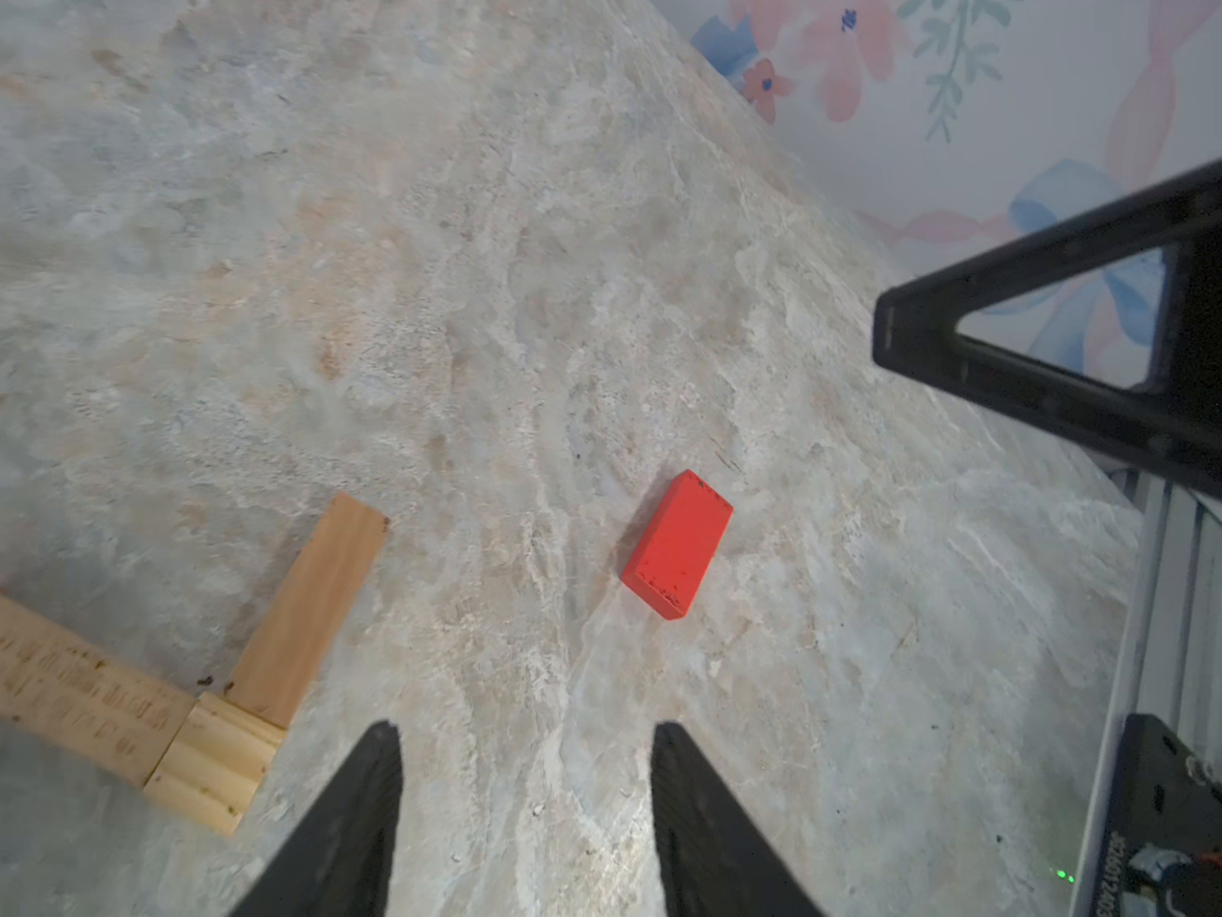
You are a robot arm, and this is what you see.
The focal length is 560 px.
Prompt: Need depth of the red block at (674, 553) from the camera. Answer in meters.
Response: Around 0.253 meters

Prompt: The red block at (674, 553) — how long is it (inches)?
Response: Around 2.5 inches

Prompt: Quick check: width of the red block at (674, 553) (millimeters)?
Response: Around 33 millimeters

